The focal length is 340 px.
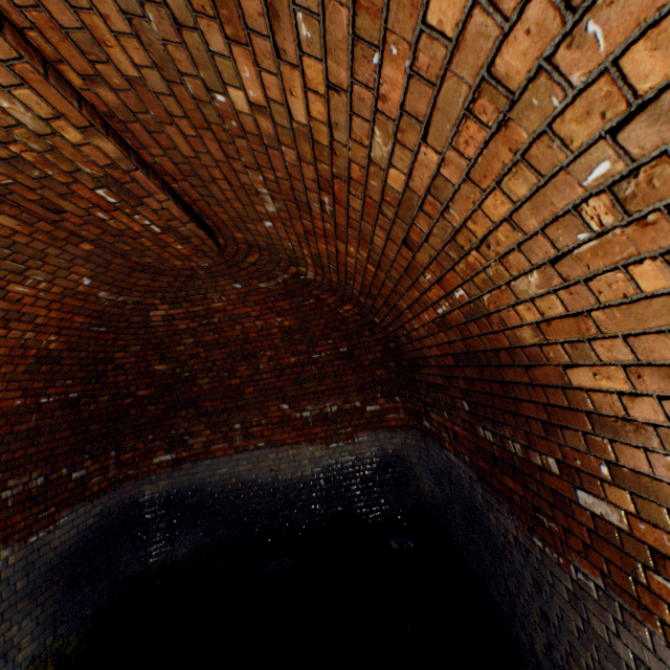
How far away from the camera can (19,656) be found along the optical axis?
328 cm

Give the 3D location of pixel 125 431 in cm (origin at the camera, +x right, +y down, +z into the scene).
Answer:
(-318, 147, 507)

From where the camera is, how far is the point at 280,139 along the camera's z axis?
1564mm

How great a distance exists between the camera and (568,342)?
116cm

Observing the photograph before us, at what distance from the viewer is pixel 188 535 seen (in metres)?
5.32

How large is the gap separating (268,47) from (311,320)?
3.91 m

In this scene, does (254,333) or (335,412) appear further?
(335,412)

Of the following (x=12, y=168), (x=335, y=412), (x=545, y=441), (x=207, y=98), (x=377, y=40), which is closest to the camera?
(x=377, y=40)

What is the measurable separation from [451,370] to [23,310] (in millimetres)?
3723

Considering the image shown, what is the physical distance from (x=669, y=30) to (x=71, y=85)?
1.99 metres

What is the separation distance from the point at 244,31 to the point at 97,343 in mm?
4170

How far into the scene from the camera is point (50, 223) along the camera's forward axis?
2418 mm

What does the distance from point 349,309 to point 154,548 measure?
4736 mm

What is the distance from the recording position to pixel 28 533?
3.56 m

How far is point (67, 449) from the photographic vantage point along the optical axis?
4148 millimetres

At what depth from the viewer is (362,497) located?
5312 millimetres

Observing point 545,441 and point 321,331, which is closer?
point 545,441

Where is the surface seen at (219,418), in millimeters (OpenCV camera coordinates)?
(-1867, 1343, 5406)

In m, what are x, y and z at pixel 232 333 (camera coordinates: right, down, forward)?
(-1.50, -0.02, 4.93)

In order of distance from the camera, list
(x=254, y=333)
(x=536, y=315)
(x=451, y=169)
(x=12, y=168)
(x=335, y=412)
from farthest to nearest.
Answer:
(x=335, y=412) → (x=254, y=333) → (x=12, y=168) → (x=536, y=315) → (x=451, y=169)

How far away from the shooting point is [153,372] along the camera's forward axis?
5.08 metres

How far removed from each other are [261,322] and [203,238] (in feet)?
6.80

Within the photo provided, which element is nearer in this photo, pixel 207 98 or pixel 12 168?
pixel 207 98
